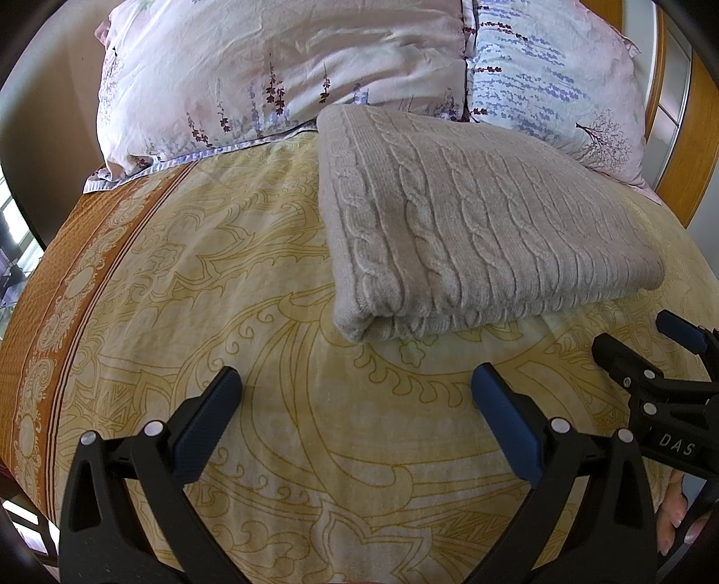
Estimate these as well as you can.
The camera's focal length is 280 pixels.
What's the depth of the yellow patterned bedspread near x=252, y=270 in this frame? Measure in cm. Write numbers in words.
fifteen centimetres
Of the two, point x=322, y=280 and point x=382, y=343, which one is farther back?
point x=322, y=280
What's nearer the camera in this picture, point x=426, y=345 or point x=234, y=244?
point x=426, y=345
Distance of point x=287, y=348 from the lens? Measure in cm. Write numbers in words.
twelve centimetres
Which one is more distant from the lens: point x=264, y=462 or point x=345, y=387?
point x=345, y=387
